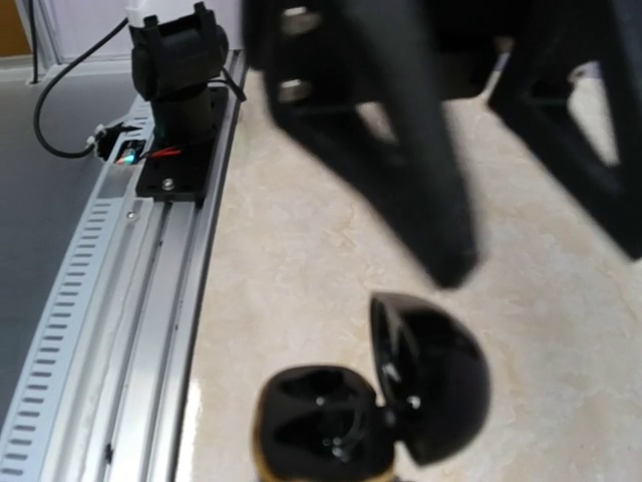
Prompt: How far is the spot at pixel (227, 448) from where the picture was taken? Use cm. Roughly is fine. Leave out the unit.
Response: 32

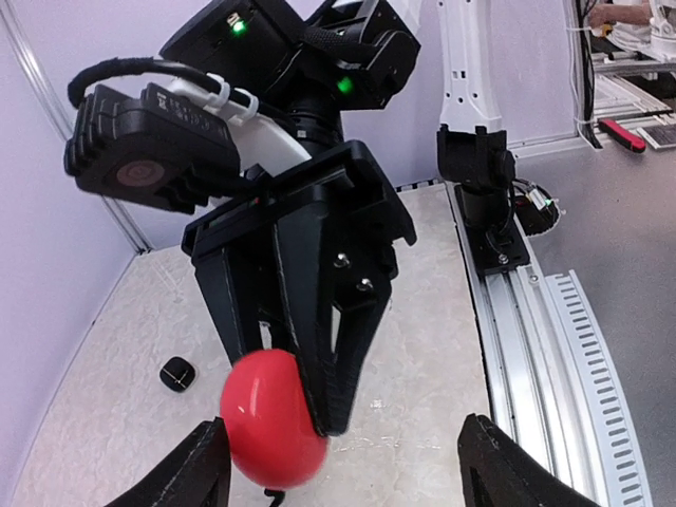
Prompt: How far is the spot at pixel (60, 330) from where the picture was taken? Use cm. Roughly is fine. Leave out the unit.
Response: 60

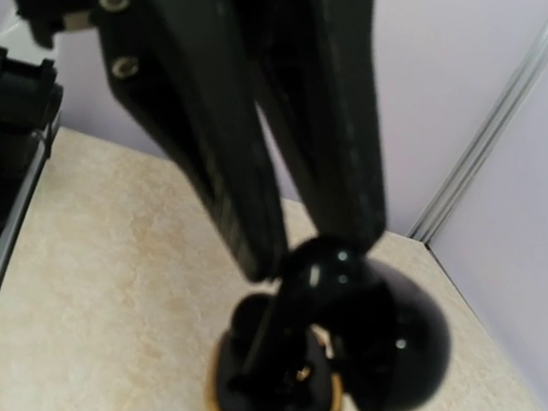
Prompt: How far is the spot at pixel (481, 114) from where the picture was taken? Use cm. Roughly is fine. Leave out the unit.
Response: 89

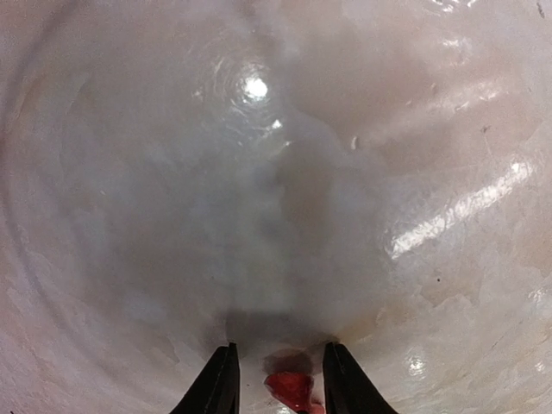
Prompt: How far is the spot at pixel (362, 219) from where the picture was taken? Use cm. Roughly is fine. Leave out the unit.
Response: 8

